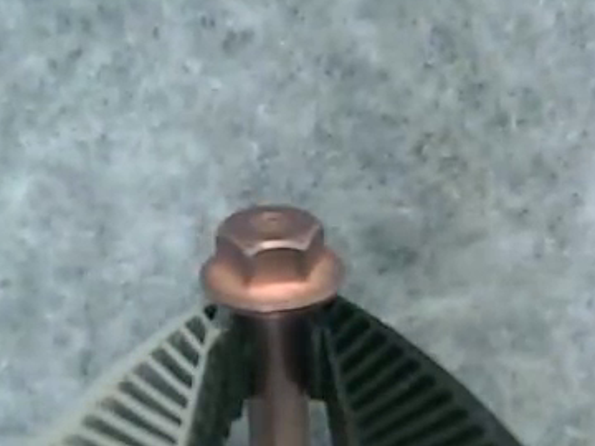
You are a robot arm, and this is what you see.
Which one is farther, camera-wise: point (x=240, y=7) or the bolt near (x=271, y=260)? Point (x=240, y=7) is more distant.
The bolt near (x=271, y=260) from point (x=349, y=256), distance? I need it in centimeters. Looks like 3.9 centimeters.
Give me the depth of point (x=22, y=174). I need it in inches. Estimated at 4.8 inches.
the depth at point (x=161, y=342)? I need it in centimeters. About 11.1 centimeters.
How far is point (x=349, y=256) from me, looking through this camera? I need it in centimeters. 14.2 centimeters, roughly.
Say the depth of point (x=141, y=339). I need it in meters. I'd say 0.130 meters.
